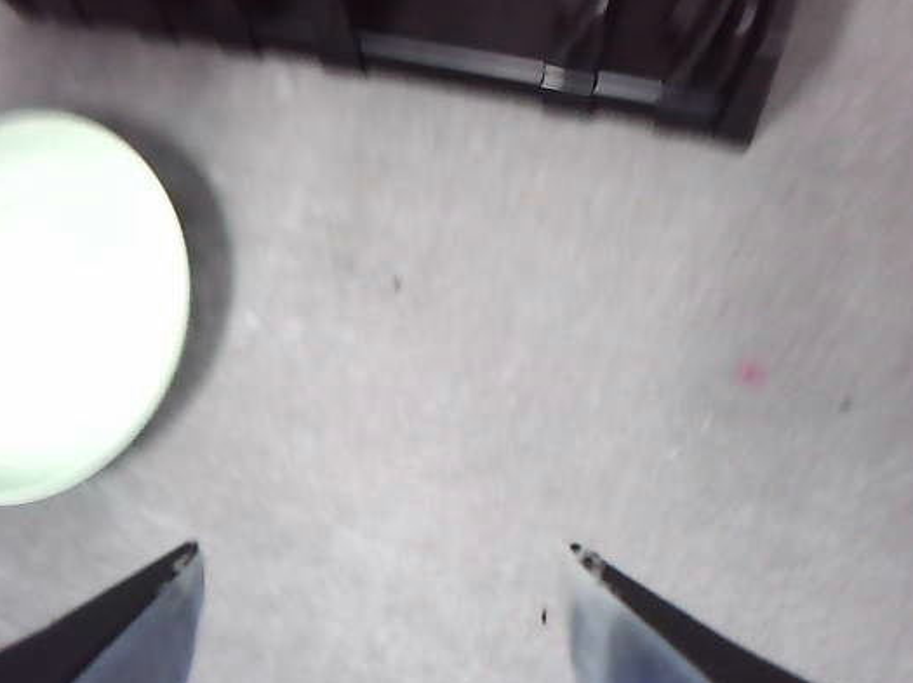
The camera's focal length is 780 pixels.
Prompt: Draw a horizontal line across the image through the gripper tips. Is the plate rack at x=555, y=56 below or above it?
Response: above

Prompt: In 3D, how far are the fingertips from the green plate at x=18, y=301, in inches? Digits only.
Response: 14.2

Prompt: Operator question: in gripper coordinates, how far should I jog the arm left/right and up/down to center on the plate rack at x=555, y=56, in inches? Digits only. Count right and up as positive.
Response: 2.8, 3.7

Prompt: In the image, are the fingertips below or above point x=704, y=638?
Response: above

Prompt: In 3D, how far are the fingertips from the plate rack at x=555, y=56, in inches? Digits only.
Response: 11.5

